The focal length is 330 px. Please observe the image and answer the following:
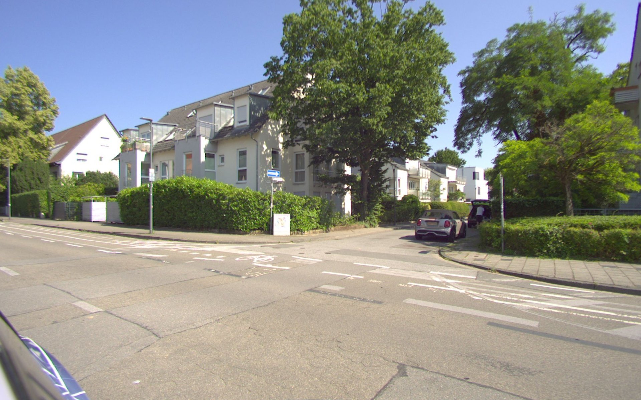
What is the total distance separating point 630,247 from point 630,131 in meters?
3.87

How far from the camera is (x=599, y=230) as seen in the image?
9063 mm

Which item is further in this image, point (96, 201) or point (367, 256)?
point (96, 201)

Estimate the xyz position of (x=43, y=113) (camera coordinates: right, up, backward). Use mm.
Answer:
(-35743, 10887, -43769)

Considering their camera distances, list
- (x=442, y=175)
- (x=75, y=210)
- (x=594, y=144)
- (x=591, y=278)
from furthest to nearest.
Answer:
(x=442, y=175)
(x=75, y=210)
(x=594, y=144)
(x=591, y=278)

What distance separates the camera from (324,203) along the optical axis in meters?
18.1

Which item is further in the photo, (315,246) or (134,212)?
(134,212)

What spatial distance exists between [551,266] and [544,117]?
17361 millimetres

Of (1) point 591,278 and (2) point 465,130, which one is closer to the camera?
(1) point 591,278

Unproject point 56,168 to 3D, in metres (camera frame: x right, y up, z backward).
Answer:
(-38.22, 4.35, -49.20)

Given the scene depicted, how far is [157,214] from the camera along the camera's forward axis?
20026 mm

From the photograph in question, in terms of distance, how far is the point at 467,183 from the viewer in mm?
71067

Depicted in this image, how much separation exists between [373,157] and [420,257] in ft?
41.3

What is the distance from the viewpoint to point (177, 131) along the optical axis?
31491 millimetres

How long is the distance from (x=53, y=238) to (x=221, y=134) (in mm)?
12295

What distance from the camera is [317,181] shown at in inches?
836

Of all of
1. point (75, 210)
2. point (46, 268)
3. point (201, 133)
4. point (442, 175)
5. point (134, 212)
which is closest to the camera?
point (46, 268)

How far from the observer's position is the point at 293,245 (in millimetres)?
13782

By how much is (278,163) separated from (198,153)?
5.84 meters

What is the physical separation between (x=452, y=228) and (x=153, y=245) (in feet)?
40.9

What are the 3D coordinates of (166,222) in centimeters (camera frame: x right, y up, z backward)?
(-884, -139, -1973)

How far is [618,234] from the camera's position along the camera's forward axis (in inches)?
334

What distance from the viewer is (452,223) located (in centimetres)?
1477
